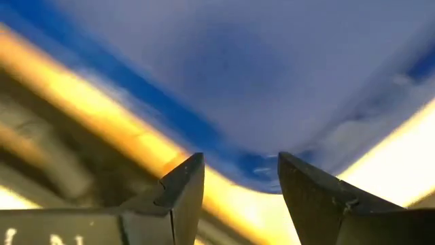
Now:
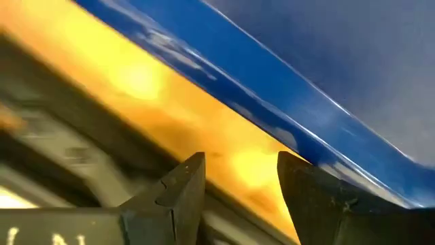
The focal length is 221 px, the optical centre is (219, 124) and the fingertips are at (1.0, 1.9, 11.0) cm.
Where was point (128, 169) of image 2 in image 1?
[77, 149]
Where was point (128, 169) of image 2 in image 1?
[77, 148]
